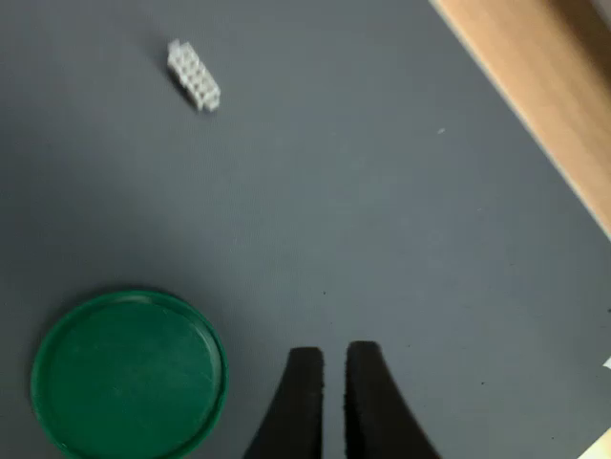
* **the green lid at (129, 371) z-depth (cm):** 26.9
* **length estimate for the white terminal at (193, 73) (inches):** 1.4
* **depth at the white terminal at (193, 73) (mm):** 265
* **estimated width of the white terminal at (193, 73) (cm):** 1.4
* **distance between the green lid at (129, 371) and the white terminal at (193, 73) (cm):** 14.0
